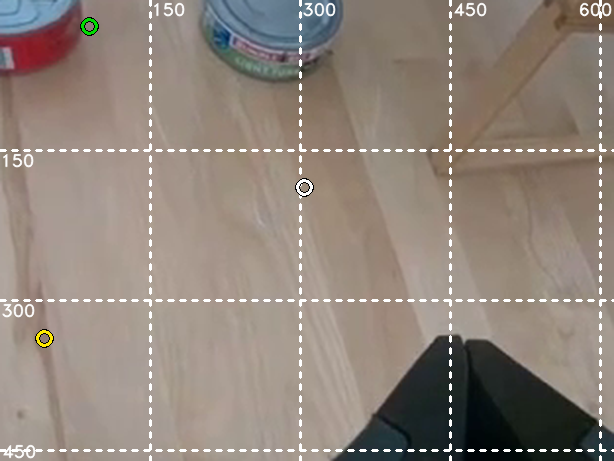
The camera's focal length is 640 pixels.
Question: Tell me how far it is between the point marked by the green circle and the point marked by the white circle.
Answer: 156 mm

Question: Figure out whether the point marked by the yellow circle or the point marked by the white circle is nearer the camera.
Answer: The point marked by the yellow circle

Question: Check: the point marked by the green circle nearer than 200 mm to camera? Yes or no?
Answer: No

